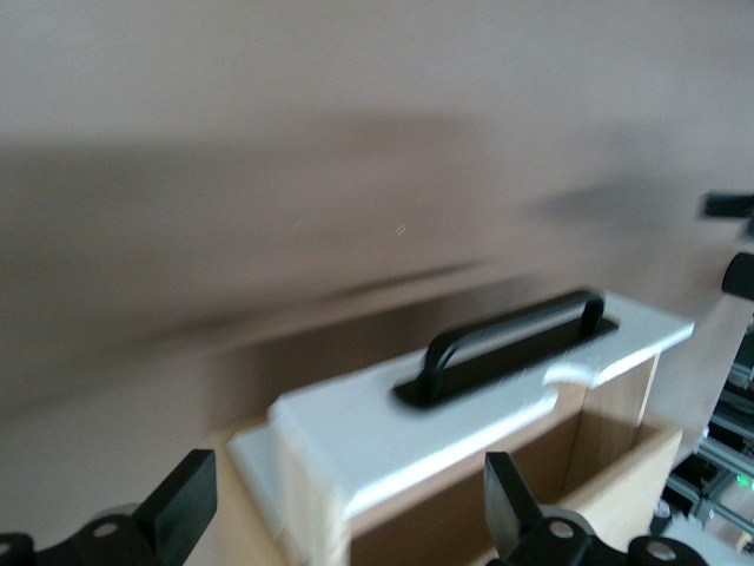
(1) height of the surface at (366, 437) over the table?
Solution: 15.9 centimetres
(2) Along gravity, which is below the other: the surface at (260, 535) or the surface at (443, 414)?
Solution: the surface at (260, 535)
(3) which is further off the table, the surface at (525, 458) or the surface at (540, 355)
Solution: the surface at (540, 355)
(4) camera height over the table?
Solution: 30.8 centimetres
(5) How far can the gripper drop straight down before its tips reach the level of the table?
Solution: 20.3 centimetres
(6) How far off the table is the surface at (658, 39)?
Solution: 0.0 centimetres
